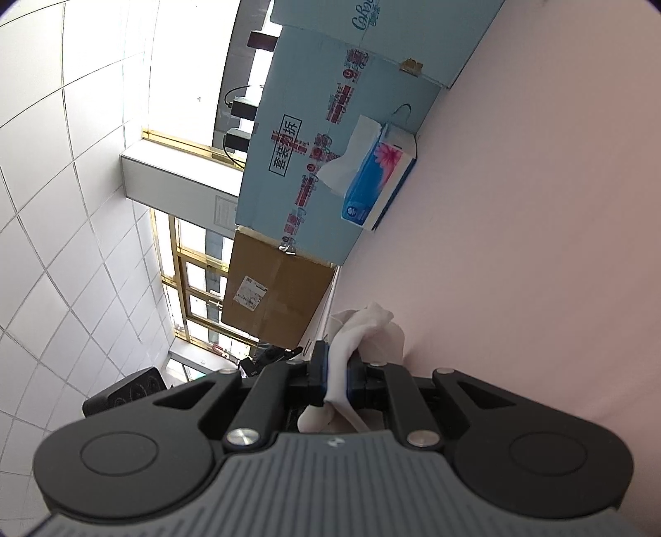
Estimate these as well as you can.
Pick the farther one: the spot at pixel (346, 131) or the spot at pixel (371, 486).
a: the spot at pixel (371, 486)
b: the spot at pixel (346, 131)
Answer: b
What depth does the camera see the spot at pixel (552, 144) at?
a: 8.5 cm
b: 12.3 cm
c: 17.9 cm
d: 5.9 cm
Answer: b
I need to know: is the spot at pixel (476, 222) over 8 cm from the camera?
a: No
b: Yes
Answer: b
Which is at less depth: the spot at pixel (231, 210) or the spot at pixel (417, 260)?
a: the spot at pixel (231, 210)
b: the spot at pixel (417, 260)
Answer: b
